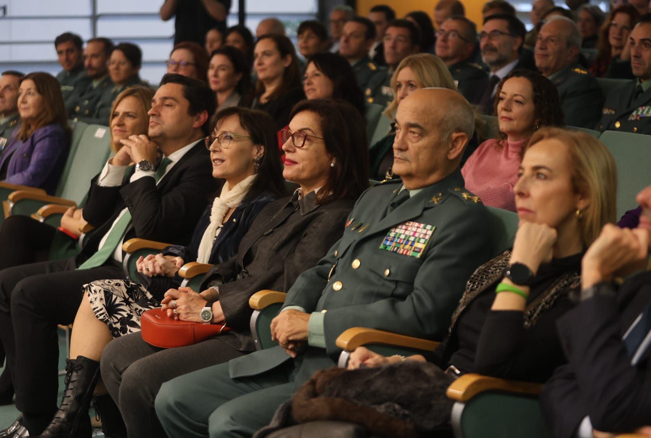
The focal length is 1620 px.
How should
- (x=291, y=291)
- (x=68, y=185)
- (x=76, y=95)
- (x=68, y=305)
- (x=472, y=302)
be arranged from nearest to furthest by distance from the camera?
(x=472, y=302) → (x=291, y=291) → (x=68, y=305) → (x=68, y=185) → (x=76, y=95)

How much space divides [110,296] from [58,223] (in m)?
2.37

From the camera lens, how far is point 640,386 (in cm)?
289

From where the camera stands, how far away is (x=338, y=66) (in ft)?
26.5

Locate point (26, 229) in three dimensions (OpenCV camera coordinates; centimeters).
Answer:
(-138, 5, 748)

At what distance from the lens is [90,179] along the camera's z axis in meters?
8.49

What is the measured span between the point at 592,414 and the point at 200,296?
2448 millimetres

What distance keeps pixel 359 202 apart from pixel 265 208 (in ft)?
2.62

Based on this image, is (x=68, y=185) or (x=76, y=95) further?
(x=76, y=95)

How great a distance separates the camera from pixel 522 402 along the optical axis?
11.2ft

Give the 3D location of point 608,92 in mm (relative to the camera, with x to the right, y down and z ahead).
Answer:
(1559, -699, 8920)

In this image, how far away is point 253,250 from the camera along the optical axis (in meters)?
5.41

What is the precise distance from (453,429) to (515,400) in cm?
15

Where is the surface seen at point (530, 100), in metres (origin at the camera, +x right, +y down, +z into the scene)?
(0.76, -0.44, 6.00)

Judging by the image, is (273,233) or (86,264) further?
(86,264)

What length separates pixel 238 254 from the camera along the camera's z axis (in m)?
5.52

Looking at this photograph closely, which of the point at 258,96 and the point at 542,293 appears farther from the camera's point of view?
the point at 258,96

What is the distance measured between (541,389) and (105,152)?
18.5ft

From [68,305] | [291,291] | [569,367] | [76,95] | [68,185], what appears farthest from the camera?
[76,95]

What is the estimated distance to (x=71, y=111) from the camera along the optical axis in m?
14.6

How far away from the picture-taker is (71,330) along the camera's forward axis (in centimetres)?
671

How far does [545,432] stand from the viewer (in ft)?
11.5

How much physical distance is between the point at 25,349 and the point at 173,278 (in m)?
0.59
